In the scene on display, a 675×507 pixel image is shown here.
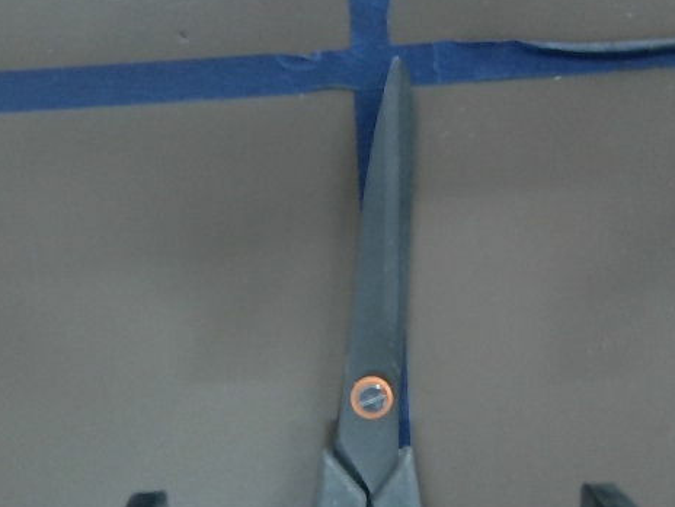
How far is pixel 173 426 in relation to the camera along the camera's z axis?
0.578ft

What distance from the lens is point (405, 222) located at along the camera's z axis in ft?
0.555

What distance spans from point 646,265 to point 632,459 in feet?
0.169

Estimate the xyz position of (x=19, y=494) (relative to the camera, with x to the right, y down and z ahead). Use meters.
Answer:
(-0.085, 0.065, 0.178)

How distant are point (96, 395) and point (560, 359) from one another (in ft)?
0.397

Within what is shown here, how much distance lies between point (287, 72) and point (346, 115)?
18 mm

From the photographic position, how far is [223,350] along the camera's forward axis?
174 millimetres

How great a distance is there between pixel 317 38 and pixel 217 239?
0.181 ft

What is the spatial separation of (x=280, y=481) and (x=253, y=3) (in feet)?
0.400

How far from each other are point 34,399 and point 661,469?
16.6cm

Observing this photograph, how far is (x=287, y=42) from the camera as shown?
165mm

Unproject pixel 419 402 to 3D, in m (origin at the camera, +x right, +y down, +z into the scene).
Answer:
(0.021, 0.039, 0.177)

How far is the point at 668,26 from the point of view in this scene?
0.166 m

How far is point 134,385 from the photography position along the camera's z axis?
0.573 ft

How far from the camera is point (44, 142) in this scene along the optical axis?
16.6cm

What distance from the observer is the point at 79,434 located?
6.93 inches

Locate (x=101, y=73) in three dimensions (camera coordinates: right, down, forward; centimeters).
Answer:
(-5.8, -4.4, 16.5)

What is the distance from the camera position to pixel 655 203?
0.562ft
